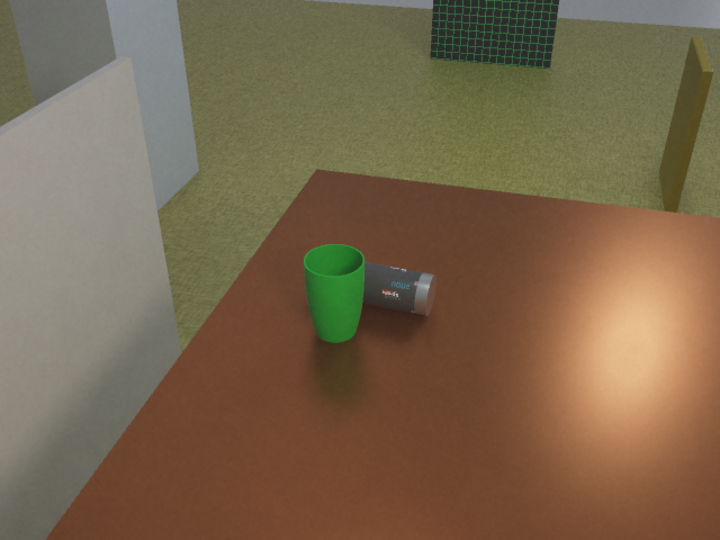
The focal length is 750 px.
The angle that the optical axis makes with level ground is 34 deg.
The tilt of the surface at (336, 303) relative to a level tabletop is 87 deg.
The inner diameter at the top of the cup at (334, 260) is 6.9 cm.
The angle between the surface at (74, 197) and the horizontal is 90 deg.
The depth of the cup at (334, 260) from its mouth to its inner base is 10.2 cm.
